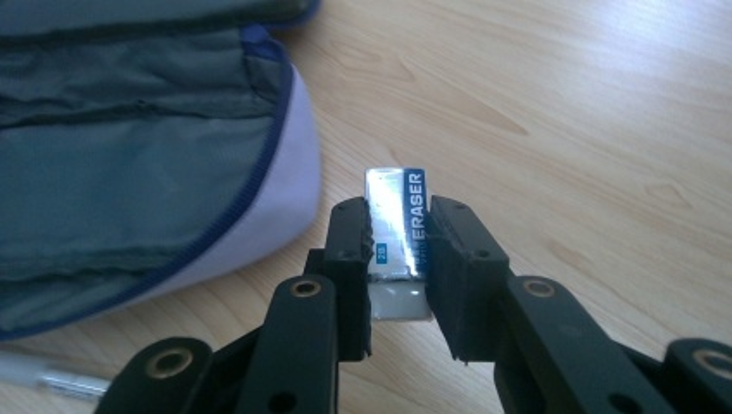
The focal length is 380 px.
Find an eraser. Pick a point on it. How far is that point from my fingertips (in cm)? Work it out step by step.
Where the fingertips would meet: at (395, 228), depth ≈ 11.2 cm
Eraser: at (397, 226), depth ≈ 9.2 cm
Ahead = object depth - fingertip depth = 9.2 - 11.2 = -2.0 cm
Right of the fingertips ≈ -0.1 cm
Down from the fingertips ≈ -0.2 cm
Straight-line distance = √(ahead² + right² + down²) = √((-2.0)² + (-0.1)² + (-0.2)²) = 2.0 cm
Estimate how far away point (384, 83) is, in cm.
22.2
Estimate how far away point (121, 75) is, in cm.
20.6
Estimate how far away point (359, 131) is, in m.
0.208
